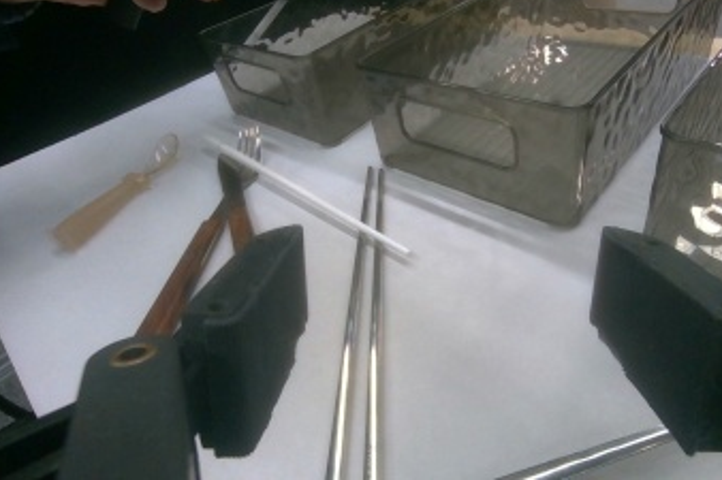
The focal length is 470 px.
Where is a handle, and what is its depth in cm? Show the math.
Location: (88, 218)
Edge pixels: (61, 242), (141, 175)
Size in the image = √((141 - 61)² + (242 - 175)²) = 104 px
Actual size ≈ 7.7 cm
Distance = focal length × actual size / size in the image = 470 × 7.7 / 104 = 34.8 cm
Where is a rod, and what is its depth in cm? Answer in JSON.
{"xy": [336, 442], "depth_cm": 19.0}
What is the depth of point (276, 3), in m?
0.439
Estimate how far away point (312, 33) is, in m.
0.497
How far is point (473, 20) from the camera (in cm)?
37.0
